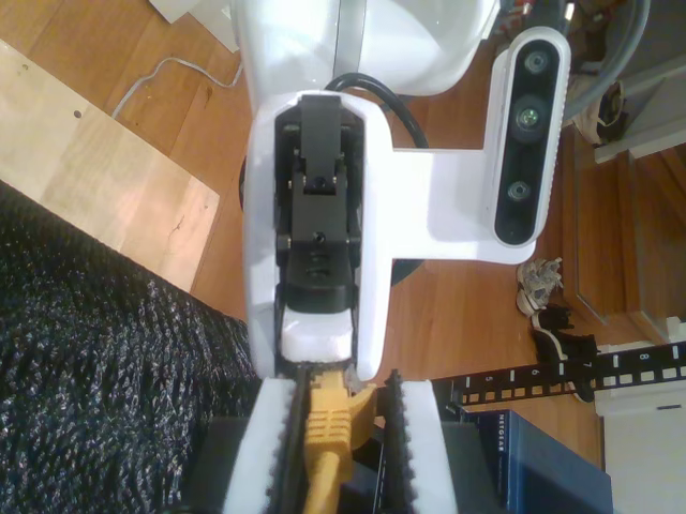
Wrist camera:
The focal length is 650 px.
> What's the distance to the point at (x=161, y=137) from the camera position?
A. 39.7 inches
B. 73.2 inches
B
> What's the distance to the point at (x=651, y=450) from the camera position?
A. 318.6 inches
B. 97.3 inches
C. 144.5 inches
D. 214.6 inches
C
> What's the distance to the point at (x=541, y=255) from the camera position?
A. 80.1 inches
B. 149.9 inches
B
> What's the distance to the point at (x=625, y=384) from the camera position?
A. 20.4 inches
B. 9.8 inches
A
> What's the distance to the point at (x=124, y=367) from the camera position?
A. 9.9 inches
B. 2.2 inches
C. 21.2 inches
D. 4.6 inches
C
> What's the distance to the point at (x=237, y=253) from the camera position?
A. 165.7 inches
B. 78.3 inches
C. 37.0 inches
B
